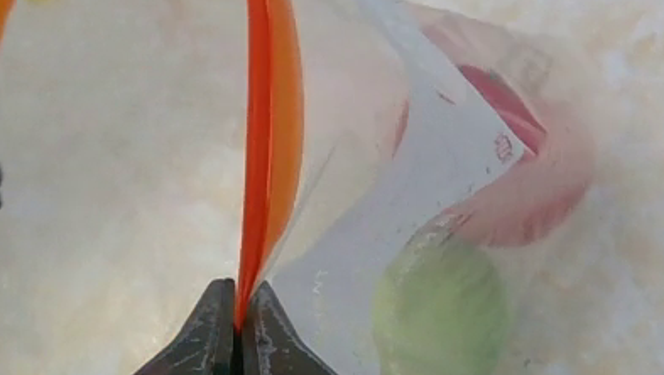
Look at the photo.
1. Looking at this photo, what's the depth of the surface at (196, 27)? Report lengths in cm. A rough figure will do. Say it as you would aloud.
fifty-one centimetres
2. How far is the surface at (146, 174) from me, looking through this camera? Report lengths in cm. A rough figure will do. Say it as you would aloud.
forty-eight centimetres
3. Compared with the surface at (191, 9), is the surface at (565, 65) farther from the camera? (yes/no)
no
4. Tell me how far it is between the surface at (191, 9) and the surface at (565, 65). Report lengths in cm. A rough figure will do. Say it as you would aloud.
twenty-five centimetres
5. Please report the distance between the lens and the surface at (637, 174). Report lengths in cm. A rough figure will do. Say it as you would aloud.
forty centimetres
